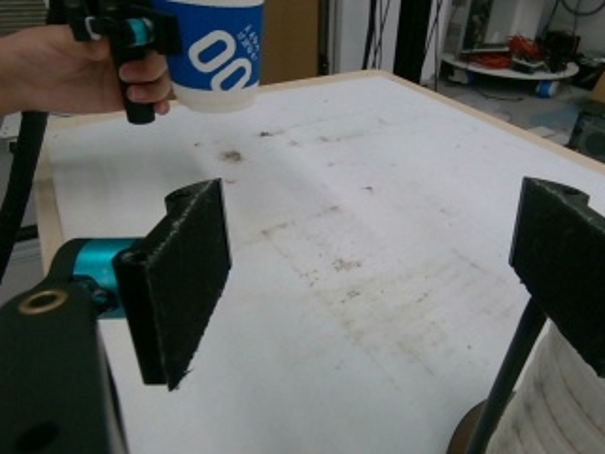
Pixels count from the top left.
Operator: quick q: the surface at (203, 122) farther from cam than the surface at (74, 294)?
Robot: Yes.
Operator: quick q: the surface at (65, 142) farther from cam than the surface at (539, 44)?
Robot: No.
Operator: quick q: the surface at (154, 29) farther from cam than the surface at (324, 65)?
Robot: No.
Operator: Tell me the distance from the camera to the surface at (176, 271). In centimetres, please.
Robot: Depth: 8.4cm.
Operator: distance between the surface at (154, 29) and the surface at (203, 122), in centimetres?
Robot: About 27.5cm.
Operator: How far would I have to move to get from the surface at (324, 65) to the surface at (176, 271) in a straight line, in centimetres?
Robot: 231.8cm or so.
